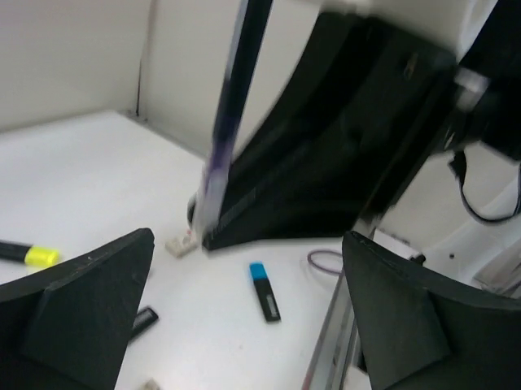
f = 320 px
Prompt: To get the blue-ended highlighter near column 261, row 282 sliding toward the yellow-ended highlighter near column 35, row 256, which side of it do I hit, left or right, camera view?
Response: Right

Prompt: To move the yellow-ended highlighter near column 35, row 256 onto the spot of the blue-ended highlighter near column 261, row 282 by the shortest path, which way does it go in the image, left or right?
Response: Right

